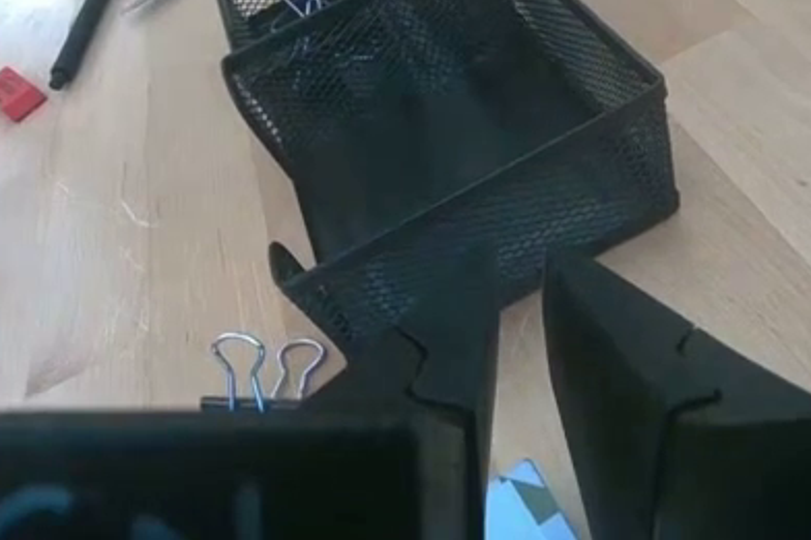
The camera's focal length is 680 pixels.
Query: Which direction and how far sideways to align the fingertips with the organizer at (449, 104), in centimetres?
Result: left by 1.6
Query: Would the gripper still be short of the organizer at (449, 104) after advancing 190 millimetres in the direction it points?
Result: no
